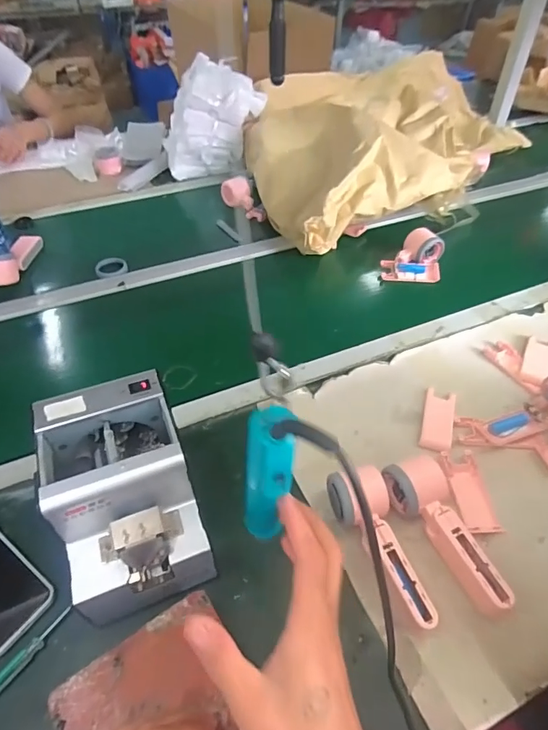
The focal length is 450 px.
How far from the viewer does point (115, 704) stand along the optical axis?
14.20 inches

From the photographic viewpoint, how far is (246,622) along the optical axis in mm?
449

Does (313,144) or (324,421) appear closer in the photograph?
(324,421)

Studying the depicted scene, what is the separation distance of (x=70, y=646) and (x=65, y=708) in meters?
0.072

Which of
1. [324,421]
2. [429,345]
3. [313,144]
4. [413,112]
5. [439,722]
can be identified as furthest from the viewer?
[413,112]

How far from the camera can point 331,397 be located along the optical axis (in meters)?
0.633

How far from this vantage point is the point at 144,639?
1.276ft

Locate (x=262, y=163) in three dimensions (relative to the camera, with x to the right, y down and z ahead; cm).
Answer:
(-2.6, -44.7, 98.9)

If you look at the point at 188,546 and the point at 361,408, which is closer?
the point at 188,546

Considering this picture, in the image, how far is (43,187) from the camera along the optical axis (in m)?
1.079

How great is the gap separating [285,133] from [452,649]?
0.970 m

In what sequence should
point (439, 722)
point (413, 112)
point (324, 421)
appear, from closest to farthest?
point (439, 722) < point (324, 421) < point (413, 112)

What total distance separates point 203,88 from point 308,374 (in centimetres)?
71.9

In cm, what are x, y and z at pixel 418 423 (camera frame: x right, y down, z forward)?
(19.7, 7.9, 60.4)

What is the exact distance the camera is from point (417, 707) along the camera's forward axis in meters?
0.392

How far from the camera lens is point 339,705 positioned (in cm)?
27.4

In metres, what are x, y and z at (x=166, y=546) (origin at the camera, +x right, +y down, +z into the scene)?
(-0.098, 0.165, 0.405)

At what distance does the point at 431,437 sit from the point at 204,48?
1.723 metres

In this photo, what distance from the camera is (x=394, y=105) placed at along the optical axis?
102.0 cm

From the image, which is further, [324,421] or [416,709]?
[324,421]

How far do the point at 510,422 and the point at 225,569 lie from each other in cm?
40.2

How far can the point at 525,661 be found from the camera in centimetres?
41.7

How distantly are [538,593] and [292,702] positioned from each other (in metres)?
0.325
